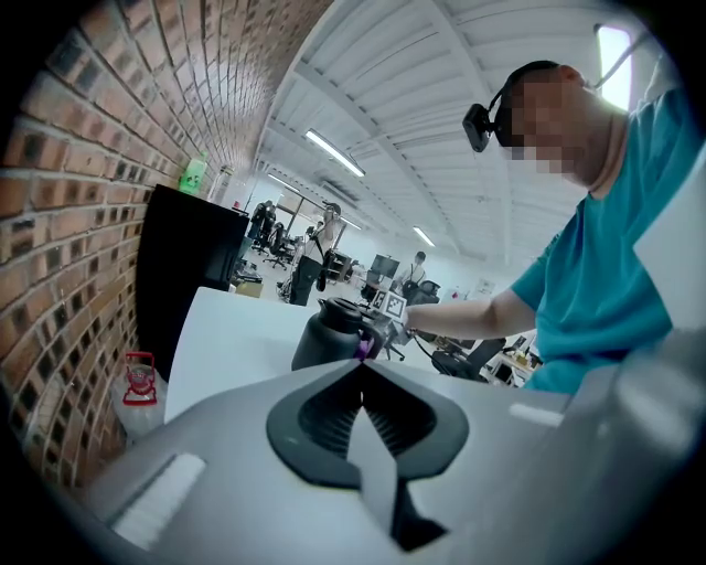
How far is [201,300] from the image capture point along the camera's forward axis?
1.406 feet

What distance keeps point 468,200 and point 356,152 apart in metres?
2.216

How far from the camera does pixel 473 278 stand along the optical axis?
12.197ft

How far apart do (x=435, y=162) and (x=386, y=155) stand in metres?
0.751

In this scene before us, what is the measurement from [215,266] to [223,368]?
1.506 feet

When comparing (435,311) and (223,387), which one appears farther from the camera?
(435,311)

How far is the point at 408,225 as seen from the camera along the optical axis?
4.367m

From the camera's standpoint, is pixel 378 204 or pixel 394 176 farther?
pixel 378 204

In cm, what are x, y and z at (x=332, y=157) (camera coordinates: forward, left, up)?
(309.1, 50.3, 266.1)

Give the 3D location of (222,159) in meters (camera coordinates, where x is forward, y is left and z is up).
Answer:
(1.008, 1.144, 1.041)

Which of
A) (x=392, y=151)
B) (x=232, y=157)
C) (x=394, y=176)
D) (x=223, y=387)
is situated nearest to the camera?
(x=223, y=387)

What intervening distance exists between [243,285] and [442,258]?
448.0 cm

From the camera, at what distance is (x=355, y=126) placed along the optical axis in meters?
1.976

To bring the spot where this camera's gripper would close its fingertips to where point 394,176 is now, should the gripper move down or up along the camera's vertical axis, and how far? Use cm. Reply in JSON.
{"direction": "up", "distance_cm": 211.7}

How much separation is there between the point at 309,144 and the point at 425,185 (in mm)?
2484

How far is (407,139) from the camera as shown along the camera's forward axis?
6.163 feet

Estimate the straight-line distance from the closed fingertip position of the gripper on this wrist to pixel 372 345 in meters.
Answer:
0.305

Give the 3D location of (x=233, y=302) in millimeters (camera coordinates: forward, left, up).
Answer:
(528, 448, -81)

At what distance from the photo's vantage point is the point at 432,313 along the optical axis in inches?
16.58

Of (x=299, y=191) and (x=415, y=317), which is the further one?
(x=299, y=191)

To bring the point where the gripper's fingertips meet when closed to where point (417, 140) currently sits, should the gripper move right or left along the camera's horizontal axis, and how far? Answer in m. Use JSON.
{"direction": "right", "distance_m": 0.838}

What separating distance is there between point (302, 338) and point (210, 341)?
0.781ft

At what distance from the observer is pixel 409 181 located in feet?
8.478

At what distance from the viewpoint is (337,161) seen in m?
3.202

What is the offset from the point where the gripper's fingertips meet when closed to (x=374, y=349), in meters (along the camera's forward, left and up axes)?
(0.280, -0.037, -0.115)

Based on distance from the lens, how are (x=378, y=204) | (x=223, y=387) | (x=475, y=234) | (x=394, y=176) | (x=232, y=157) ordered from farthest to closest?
(x=378, y=204) > (x=475, y=234) > (x=394, y=176) > (x=232, y=157) > (x=223, y=387)

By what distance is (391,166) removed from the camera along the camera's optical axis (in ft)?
8.664
